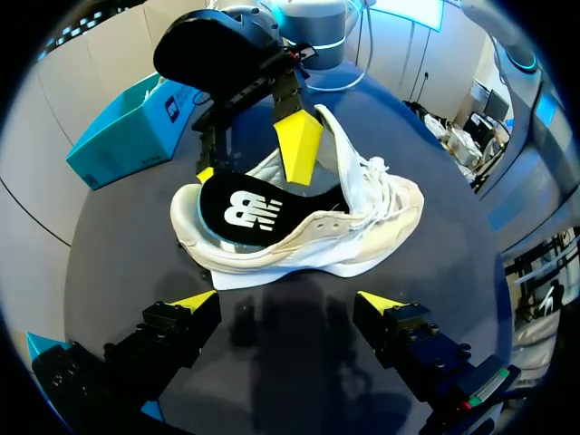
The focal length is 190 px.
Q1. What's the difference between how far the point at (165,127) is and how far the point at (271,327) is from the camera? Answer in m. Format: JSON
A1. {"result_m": 0.108}

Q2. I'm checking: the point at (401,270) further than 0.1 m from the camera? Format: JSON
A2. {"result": true}

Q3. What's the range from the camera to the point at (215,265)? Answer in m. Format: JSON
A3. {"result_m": 0.153}

